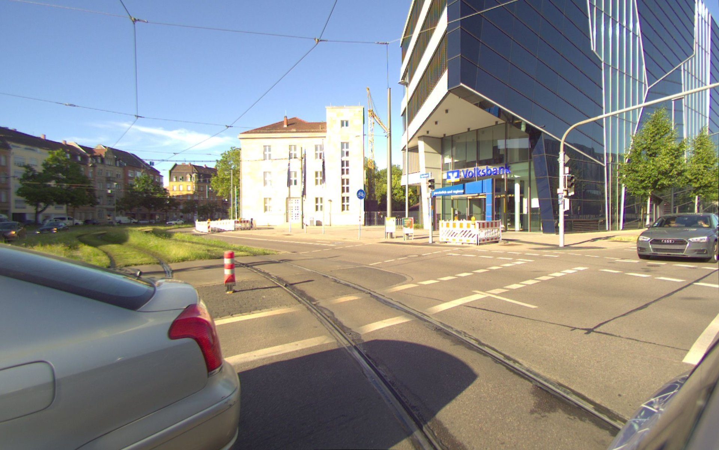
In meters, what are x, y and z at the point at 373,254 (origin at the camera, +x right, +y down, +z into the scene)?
(0.71, 1.21, 13.95)

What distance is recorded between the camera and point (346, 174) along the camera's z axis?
49828 millimetres

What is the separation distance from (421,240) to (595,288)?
11925 mm

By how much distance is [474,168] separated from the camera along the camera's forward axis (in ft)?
103

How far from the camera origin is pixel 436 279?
8.33 meters

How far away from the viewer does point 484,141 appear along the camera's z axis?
30880mm

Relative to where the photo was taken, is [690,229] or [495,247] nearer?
[690,229]

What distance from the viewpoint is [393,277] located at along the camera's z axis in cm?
869

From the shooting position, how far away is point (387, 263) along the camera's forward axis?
37.5ft

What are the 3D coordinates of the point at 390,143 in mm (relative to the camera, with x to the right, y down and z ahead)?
(2165, -4547, 22662)

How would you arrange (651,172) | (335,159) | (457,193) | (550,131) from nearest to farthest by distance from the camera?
(651,172) < (550,131) < (457,193) < (335,159)

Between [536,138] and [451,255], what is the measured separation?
15.4 m

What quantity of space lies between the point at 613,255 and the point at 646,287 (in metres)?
5.83

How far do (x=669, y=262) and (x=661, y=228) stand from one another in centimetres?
156

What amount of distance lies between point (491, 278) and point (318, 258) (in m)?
6.24

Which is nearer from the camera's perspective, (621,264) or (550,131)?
(621,264)

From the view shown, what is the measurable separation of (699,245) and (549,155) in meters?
14.7

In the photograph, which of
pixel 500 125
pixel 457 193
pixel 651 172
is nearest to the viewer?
pixel 651 172

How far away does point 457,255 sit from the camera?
12.5m

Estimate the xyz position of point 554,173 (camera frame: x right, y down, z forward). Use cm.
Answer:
(1291, -292, 2396)

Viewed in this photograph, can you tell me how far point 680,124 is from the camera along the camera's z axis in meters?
20.3

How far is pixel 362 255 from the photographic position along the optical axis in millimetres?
13869

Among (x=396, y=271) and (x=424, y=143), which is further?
(x=424, y=143)
